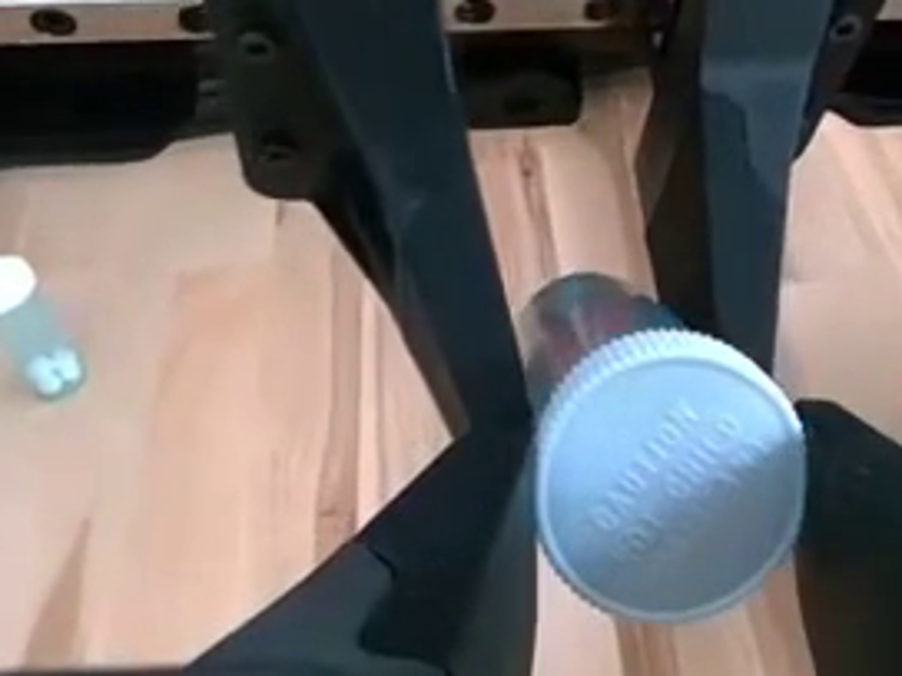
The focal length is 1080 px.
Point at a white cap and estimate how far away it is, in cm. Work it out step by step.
Location: (671, 449)
Endpoints: (668, 333), (668, 621)
Size in pixels = 621 - 333 = 288 px
True size ≈ 2.7 cm
Depth = focal length * true size / size in pixels = 1080 * 2.7 / 288 = 10.1 cm
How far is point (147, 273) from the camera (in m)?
0.509
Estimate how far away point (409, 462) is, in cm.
41.6
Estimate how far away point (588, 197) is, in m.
0.515
